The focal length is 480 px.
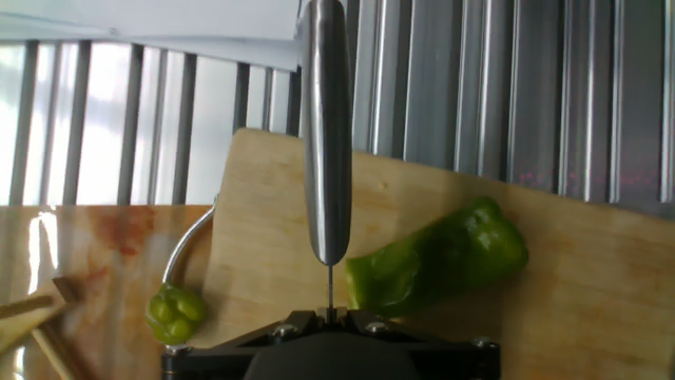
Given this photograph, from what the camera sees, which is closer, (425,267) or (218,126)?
(425,267)

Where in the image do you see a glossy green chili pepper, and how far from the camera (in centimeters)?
[438,259], 29.5 centimeters

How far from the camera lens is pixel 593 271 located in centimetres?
33.0

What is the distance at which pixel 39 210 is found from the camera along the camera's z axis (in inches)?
13.72

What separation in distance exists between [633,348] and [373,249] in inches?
7.50

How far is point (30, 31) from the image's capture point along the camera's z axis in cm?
34.7

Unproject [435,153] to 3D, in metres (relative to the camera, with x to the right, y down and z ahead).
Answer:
(0.070, -0.024, 0.352)

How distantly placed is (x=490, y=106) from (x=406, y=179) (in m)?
0.09

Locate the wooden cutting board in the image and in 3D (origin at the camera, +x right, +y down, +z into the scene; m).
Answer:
(264, 211), at (-0.053, 0.018, 0.332)

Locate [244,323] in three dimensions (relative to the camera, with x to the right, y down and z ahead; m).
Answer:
(-0.066, 0.095, 0.328)

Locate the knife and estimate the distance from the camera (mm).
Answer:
(328, 137), 149 mm

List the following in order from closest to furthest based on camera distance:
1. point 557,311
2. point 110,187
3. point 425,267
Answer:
point 425,267
point 557,311
point 110,187

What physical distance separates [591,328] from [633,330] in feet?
0.10

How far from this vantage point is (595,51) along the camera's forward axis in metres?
0.35

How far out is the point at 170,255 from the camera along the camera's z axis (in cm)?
34.6

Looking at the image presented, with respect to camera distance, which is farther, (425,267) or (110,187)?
(110,187)

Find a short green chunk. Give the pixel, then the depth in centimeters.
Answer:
(176, 310), 30.9 centimeters

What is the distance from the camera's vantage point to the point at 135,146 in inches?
13.89

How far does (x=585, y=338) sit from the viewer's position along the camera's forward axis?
0.33 metres

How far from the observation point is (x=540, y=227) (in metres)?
0.33

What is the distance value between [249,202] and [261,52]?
4.38 inches
